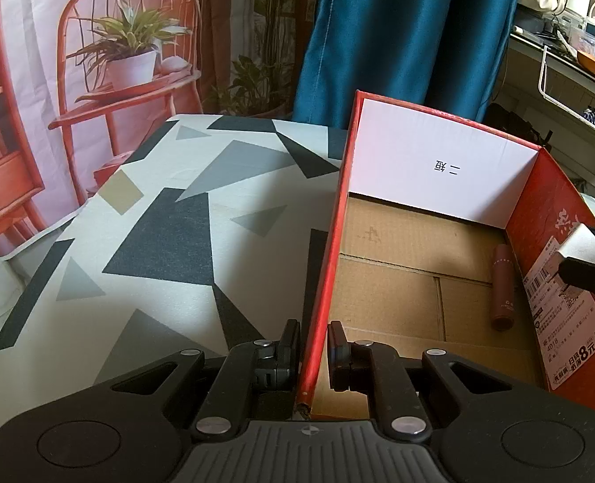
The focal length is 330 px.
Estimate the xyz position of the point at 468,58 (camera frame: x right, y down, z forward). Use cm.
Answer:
(27.4, -30.0, 42.5)

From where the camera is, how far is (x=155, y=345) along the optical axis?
0.707 feet

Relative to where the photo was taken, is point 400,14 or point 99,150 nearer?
point 400,14

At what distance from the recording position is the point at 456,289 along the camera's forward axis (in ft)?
0.860

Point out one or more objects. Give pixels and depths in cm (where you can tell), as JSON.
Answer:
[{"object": "open red cardboard box", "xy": [318, 305]}, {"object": "patterned counter", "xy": [163, 234], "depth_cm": 29.8}, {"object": "brown cylindrical tube", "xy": [503, 287], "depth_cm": 23.8}]

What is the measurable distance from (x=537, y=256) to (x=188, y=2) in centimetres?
98.4

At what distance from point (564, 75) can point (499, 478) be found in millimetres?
774

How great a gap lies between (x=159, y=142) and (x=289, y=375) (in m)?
0.433

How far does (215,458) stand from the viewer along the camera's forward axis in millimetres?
49

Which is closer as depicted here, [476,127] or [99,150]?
[476,127]

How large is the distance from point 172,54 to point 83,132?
0.331 meters

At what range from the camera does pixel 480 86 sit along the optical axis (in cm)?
46.0

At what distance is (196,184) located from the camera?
0.361 meters

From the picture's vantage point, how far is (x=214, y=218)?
12.58 inches

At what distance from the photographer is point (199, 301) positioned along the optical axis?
248 millimetres

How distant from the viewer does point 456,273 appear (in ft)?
0.911

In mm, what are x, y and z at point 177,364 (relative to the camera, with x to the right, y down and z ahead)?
(-34, 34, 84)

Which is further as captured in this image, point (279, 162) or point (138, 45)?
point (138, 45)
